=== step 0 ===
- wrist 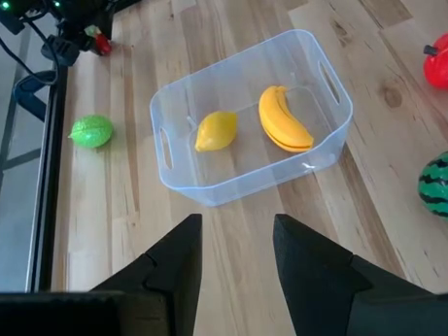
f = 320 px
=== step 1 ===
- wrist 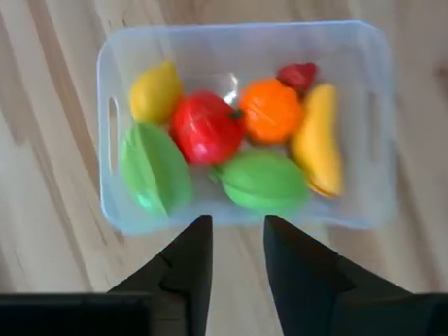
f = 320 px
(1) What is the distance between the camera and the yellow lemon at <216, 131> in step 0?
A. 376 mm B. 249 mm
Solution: A
